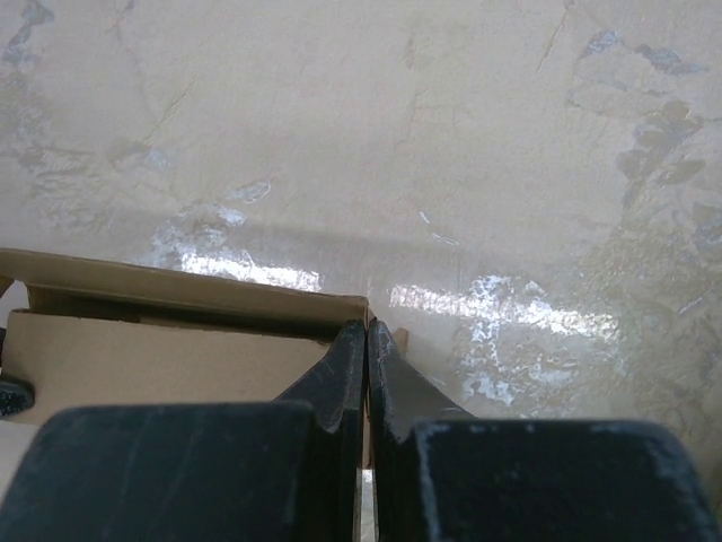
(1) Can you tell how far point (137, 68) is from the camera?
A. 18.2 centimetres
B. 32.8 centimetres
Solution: B
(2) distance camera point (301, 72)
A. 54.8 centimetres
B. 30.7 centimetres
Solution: B
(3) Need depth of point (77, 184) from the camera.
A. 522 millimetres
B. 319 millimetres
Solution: B
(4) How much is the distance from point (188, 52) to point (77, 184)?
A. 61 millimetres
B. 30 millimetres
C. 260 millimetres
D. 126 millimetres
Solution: D
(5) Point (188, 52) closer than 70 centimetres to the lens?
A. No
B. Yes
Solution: B
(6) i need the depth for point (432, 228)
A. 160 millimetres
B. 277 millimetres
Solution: B
